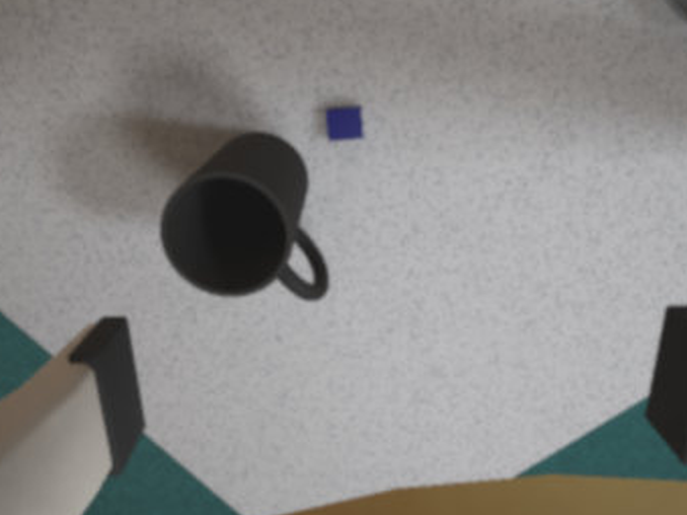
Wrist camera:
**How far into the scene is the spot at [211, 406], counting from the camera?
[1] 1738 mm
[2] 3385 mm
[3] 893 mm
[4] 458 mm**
4

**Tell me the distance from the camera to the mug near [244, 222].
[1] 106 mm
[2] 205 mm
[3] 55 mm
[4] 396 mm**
4

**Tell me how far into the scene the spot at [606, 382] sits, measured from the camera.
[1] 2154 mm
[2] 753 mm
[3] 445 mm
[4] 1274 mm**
3

